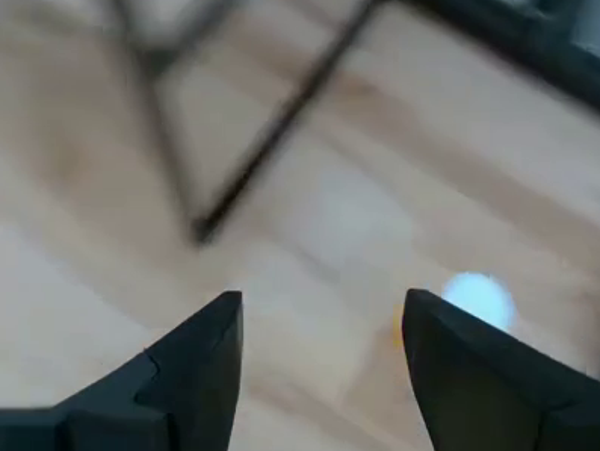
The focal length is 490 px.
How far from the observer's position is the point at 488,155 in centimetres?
28.8

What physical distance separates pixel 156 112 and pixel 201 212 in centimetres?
6.5

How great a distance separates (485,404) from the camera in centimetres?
7.1

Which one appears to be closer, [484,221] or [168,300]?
[168,300]

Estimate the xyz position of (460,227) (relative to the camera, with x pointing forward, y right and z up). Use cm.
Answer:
(27.1, 8.7, -0.1)

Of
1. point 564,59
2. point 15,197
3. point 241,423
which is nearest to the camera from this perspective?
point 241,423

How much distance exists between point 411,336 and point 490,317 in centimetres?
10.7

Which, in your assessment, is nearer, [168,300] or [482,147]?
[168,300]

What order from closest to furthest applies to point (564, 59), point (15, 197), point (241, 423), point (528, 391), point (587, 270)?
point (528, 391) → point (241, 423) → point (15, 197) → point (587, 270) → point (564, 59)

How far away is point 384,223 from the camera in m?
0.27

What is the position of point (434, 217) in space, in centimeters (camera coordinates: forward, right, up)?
(27.1, 7.3, 0.5)

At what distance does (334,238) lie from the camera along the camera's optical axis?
0.26 meters

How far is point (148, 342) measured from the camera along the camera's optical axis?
9.05 inches

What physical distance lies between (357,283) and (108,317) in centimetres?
12.4

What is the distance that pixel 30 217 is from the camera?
0.792 feet

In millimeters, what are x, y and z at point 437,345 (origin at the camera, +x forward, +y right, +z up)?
(86, 24, -21)

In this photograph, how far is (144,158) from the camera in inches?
10.23

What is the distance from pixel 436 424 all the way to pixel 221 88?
0.23 m

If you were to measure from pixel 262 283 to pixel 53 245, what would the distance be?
0.11 m

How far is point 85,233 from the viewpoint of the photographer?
0.24 meters

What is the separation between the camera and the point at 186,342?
77 millimetres

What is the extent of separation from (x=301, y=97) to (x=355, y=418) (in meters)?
0.17

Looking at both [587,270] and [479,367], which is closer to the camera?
[479,367]
